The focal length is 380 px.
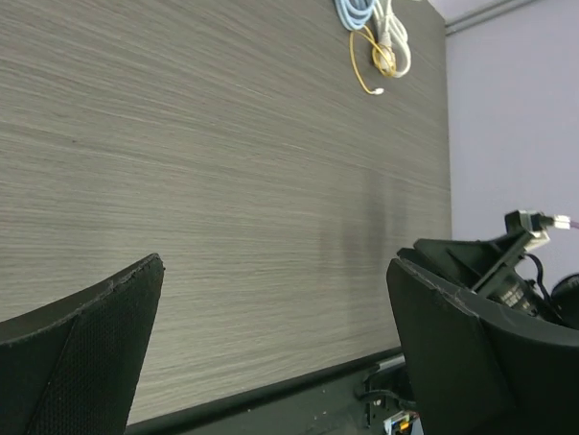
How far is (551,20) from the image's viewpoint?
0.765 meters

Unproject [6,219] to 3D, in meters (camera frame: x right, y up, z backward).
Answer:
(-0.199, -0.001, -0.260)

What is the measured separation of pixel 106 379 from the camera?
9.9 centimetres

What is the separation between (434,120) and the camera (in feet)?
2.605

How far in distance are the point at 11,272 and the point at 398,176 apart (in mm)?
569

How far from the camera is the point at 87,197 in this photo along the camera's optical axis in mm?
299

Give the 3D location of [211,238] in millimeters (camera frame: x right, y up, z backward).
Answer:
(-79, -21, -380)

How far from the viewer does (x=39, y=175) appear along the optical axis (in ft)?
0.905

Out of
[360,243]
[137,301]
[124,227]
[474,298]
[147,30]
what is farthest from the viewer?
[360,243]

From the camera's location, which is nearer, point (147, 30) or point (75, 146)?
point (75, 146)

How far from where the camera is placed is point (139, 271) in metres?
0.124

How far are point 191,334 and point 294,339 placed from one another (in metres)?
0.145

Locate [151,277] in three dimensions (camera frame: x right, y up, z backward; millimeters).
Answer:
(-50, -21, -135)

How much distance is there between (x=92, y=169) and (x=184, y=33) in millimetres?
170

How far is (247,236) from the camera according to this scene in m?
0.413

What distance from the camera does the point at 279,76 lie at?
0.465m

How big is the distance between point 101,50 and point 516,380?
35.9 centimetres

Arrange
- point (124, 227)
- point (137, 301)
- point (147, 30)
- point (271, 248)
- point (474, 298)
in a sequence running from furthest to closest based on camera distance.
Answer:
point (271, 248) > point (147, 30) > point (124, 227) > point (137, 301) > point (474, 298)

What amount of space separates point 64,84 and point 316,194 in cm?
30.8

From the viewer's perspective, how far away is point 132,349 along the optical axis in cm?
11.7

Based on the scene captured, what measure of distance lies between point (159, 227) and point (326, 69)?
0.338 meters

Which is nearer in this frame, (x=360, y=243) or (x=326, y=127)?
(x=326, y=127)

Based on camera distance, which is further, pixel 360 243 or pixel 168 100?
pixel 360 243
